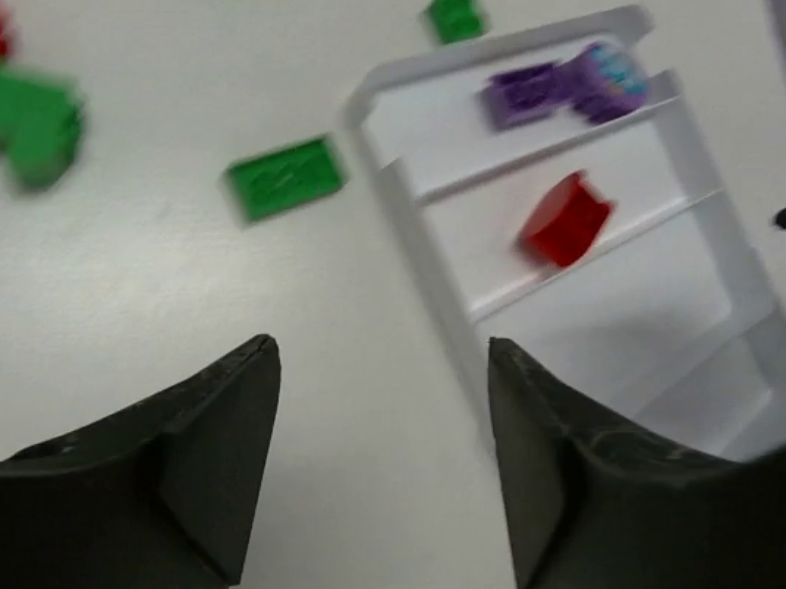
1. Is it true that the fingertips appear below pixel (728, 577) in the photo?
no
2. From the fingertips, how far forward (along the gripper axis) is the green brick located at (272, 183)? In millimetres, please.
167 mm
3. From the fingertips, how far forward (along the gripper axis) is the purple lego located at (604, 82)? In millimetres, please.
296 mm
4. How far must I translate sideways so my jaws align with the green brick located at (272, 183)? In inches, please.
left by 2.7 in
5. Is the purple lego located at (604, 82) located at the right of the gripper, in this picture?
yes
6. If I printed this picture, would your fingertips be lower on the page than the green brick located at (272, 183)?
yes
